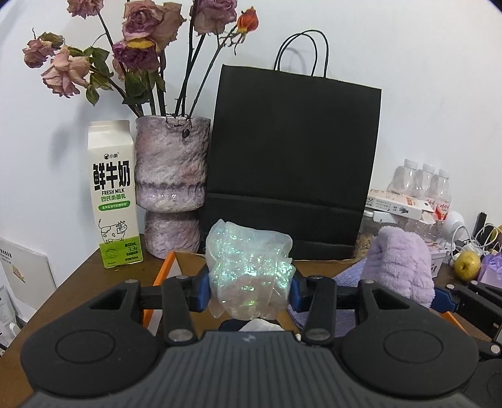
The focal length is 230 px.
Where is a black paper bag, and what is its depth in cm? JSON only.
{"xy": [295, 163], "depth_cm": 33.6}
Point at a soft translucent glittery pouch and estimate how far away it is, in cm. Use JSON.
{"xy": [249, 269], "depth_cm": 12.3}
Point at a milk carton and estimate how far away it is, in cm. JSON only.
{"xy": [114, 197], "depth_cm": 30.8}
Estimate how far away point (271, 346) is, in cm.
5.5
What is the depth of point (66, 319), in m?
0.052
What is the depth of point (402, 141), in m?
0.422
